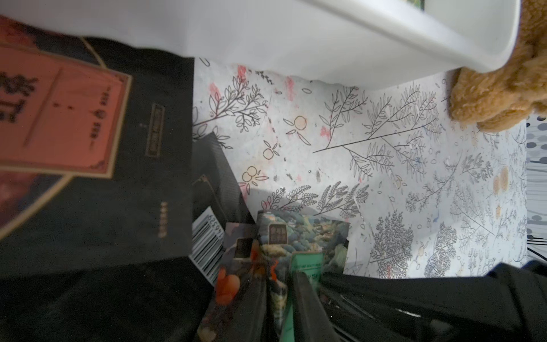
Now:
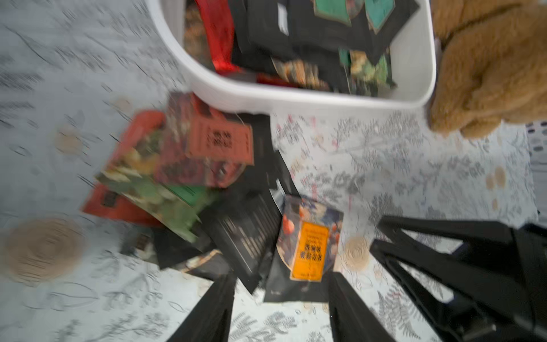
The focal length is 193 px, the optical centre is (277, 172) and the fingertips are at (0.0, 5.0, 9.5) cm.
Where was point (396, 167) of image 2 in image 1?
[409, 170]
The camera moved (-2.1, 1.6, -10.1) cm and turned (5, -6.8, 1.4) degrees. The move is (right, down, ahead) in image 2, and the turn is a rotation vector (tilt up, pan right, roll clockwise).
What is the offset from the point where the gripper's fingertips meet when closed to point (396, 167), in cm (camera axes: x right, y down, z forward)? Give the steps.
In image 1: (409, 170)
Lens distortion: small
With the camera's turn undone = (409, 170) rotated by (-5, 6.8, -1.4) degrees = (446, 184)
Disparity in x = 446 - 396 = 50 px
Pixels from centre = 446 - 277 = 169 px
Depth = (focal length · move right - pixels from centre · move ahead) / disparity = (193 · (-2.1) - 169 · (-10.1)) / 50 = (-405.3 - (-1706.9)) / 50 = 1301.6 / 50 = 26.0 cm
Right of the camera = (x - centre x) · depth / focal length = (396 - 277) · 26.0 / 193 = 16.0 cm
Down from the camera = (y - centre y) · depth / focal length = (167 - 172) · 26.0 / 193 = -0.7 cm
From the fingertips = (right, down, depth) - fingertips = (16.0, -0.7, 26.0) - (0.0, 5.0, 9.5) = (16.0, -5.7, 16.5) cm
Would closing now pinch that exact spot? no
